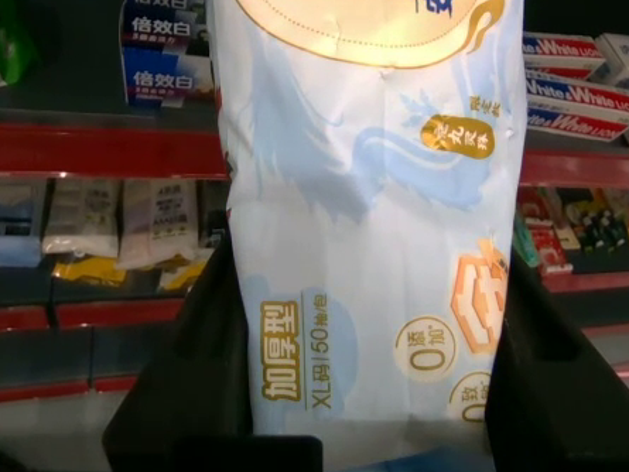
the spot at (93,389)–the spot at (0,37) distance (cm): 91
sensor-to-spot at (93,389) distance (cm): 102
Distance (the spot at (164,287), the spot at (108,288)) (cm): 8
camera depth of the spot at (0,37) (cm): 30
the spot at (72,386) range from camera (cm): 100
the spot at (95,167) camera depth (cm): 35
